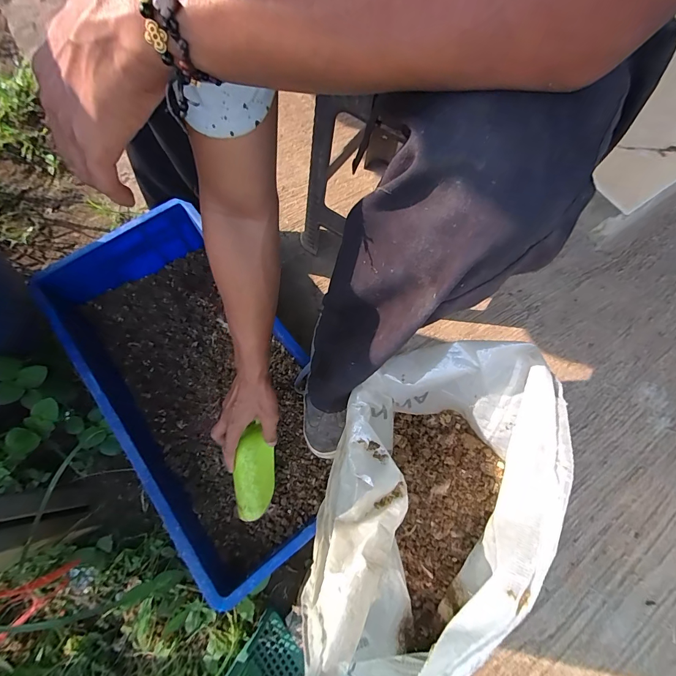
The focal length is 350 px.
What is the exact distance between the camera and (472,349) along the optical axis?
36.2cm

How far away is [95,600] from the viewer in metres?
0.624

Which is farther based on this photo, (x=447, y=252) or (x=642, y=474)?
(x=642, y=474)

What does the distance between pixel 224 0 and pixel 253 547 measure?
2.167 feet

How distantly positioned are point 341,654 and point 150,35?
0.378m

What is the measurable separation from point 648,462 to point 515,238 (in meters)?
0.882

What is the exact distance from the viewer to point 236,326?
17.07 inches

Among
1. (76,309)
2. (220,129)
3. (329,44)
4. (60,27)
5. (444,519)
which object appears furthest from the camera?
(76,309)

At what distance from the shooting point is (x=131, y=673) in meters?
0.598

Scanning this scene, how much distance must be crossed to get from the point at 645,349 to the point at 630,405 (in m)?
0.155

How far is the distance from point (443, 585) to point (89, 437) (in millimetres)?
650

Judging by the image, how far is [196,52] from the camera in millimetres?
183

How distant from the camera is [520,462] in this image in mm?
285

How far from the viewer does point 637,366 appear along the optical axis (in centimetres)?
84.6

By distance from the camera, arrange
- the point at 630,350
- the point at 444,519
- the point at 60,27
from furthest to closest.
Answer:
the point at 630,350
the point at 444,519
the point at 60,27

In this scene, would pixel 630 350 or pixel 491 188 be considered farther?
pixel 630 350

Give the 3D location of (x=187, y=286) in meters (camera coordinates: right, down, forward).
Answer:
(-0.356, -0.122, 0.831)

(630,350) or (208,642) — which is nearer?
(208,642)

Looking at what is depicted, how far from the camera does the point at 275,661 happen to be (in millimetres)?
624

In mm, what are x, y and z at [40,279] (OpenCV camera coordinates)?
(-547, -107, 647)

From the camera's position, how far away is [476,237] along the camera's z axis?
0.199 m

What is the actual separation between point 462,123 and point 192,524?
0.672 meters

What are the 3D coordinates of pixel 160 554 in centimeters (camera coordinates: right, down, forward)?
(-32.9, 40.2, 65.5)
